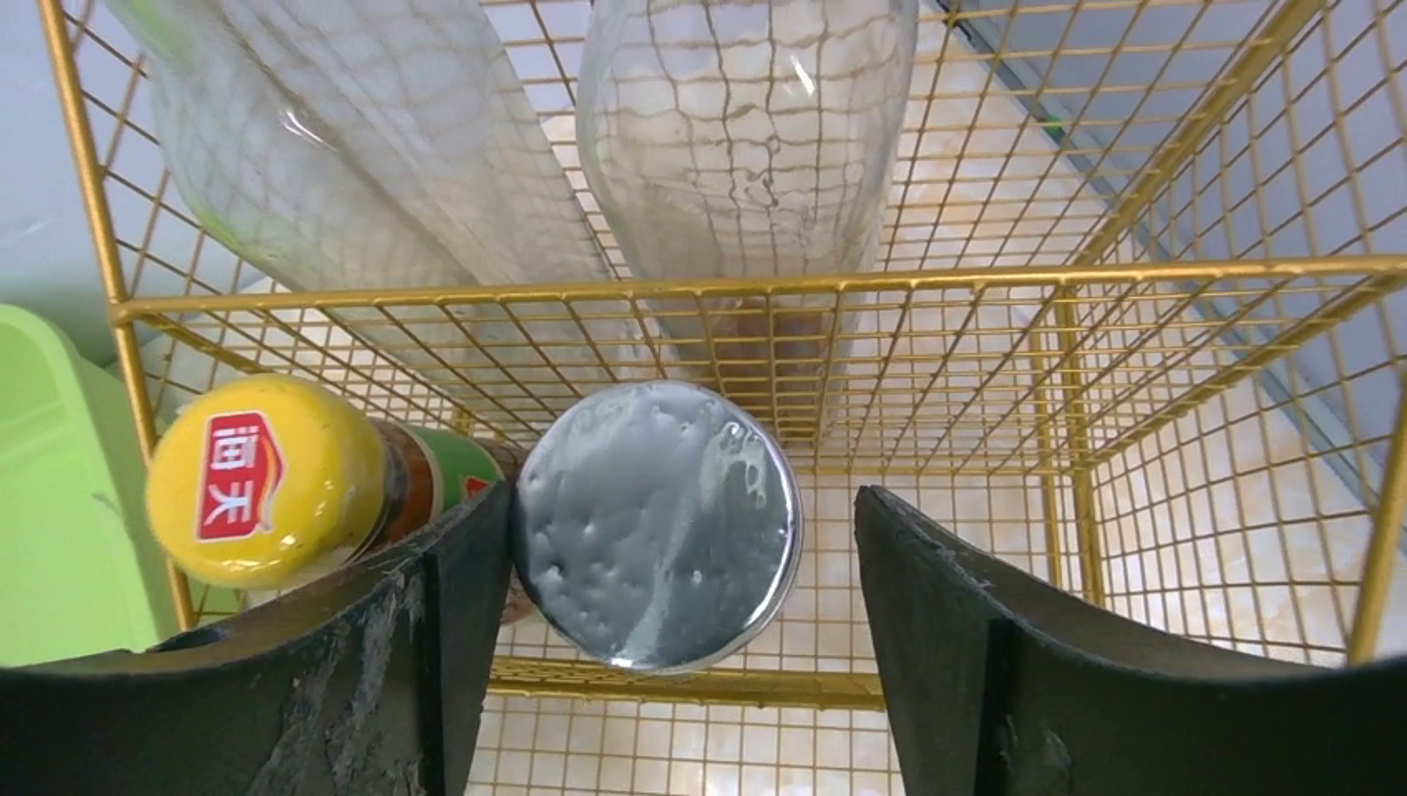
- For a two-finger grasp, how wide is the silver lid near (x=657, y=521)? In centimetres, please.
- around 5.6 centimetres
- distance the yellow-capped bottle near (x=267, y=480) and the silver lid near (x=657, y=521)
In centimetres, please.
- around 6.5 centimetres
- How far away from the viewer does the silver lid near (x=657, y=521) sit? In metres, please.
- around 0.136 metres
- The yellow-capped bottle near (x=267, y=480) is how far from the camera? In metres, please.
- around 0.107 metres
